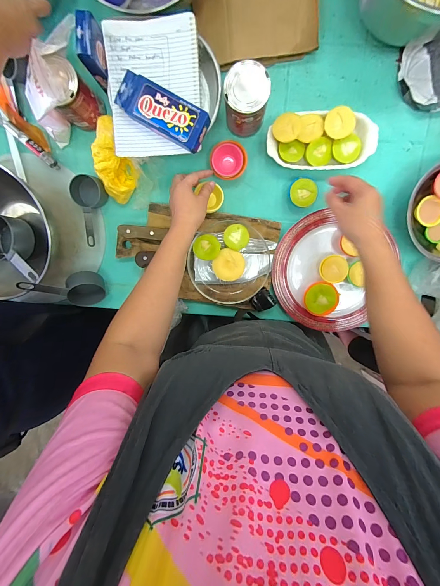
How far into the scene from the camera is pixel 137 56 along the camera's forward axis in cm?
40.1

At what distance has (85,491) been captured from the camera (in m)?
0.185

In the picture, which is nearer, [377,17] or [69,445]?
[69,445]

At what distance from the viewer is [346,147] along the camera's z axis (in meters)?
0.458

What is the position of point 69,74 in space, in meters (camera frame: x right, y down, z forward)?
(-0.239, -0.350, 0.394)

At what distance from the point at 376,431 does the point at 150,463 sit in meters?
0.176

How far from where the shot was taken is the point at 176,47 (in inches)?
15.51

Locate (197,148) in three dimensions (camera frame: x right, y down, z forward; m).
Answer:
(-0.037, -0.241, 0.411)

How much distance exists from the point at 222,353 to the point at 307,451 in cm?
12.8

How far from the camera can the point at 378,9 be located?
0.393 m

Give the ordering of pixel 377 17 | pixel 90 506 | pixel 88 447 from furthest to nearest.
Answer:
pixel 377 17 → pixel 88 447 → pixel 90 506

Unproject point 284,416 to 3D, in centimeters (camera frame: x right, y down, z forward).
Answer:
(5.6, 10.7, 22.1)

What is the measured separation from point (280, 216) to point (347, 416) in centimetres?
40.1

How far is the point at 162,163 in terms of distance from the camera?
48.9 centimetres

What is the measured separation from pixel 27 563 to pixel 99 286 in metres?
0.457

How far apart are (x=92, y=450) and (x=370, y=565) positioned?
0.203 m

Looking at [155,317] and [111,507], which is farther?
[155,317]

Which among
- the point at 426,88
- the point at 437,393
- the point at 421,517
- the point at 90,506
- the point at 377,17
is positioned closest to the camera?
the point at 421,517

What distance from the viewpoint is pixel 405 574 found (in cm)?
13.8

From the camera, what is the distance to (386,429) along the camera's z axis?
0.202 meters

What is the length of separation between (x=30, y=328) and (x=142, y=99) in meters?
0.426

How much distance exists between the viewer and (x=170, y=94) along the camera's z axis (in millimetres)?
390

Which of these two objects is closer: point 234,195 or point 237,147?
point 237,147
